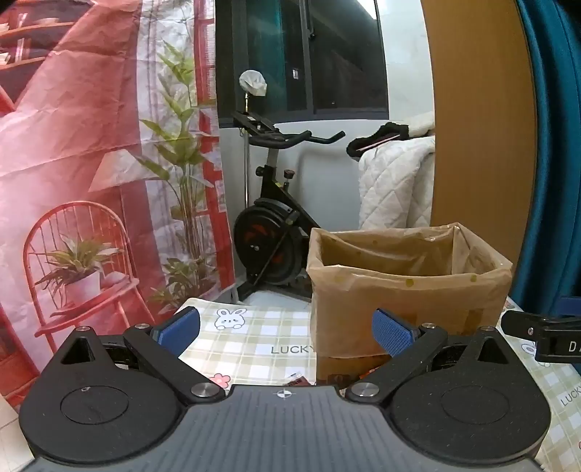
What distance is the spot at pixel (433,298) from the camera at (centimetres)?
30.3 centimetres, roughly.
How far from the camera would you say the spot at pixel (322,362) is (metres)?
Approximately 0.374 metres.
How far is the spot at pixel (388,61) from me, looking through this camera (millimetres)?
The camera is 1101 millimetres from the spot at pixel (388,61).
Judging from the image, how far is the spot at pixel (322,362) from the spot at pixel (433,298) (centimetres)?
I get 18.4 centimetres.
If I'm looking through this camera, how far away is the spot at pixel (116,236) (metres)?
Looks like 0.815 metres.
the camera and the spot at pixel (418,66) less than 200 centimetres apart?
Yes
